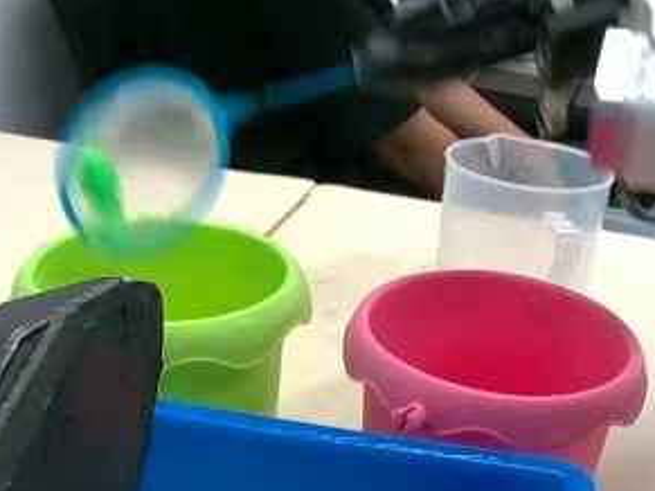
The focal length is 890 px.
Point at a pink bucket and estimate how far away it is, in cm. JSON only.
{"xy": [500, 361], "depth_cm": 42.8}
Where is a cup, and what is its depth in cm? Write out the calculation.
Position in the image: (525, 203)
Opposite edges: (444, 196), (602, 222)
Size in pixels = √((602 − 444)² + (222 − 196)²) = 160 px
Real size ≈ 8.6 cm
Distance = focal length × real size / size in pixels = 890 × 8.6 / 160 = 47.8 cm
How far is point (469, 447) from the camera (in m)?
0.30
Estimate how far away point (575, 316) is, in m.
0.40
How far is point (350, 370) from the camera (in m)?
0.35
